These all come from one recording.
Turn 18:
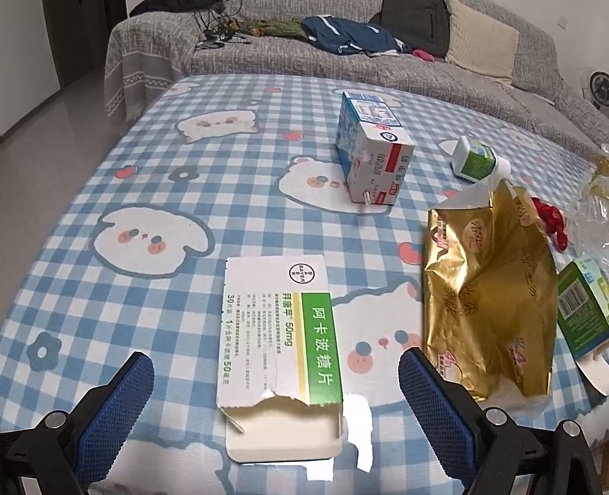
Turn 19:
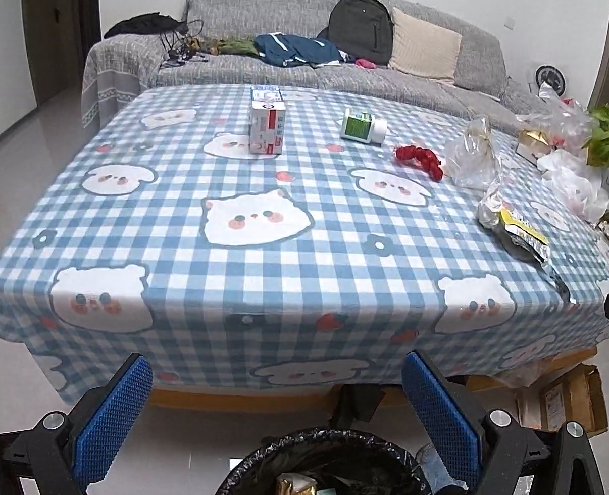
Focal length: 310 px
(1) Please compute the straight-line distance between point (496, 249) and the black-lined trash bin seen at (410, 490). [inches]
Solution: ~12.7 inches
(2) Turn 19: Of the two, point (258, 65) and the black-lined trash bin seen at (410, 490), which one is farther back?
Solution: Point (258, 65)
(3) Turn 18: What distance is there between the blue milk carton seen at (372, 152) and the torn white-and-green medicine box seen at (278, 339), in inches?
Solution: ~6.3 inches
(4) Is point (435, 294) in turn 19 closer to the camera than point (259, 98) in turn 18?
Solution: Yes
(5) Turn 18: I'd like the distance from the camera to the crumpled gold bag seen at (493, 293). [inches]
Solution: ~6.8 inches
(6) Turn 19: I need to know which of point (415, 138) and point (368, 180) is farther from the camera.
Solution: Point (415, 138)
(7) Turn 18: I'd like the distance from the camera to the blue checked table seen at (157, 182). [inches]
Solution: ~10.6 inches
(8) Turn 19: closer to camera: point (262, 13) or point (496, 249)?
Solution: Point (496, 249)
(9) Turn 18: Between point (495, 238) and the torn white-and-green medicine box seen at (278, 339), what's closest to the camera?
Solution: The torn white-and-green medicine box seen at (278, 339)
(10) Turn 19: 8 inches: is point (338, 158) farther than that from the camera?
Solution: Yes
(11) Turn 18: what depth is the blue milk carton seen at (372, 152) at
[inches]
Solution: ~9.1 inches
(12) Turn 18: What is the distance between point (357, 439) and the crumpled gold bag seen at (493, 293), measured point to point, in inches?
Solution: ~4.8 inches
